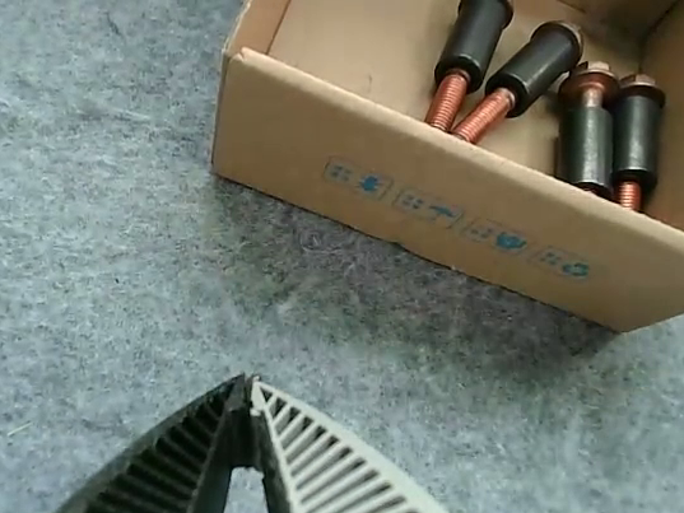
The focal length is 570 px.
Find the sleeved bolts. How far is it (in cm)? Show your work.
Location: (513, 79)
Edge pixels: (502, 68), (535, 101)
Size in pixels = √((535 − 502)² + (101 − 68)²) = 47 px
True size ≈ 1.7 cm
Depth = focal length × true size ÷ size in pixels = 570 × 1.7 ÷ 47 = 20.6 cm
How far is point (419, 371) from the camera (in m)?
0.176
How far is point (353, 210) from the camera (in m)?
0.179
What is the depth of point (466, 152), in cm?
14.2
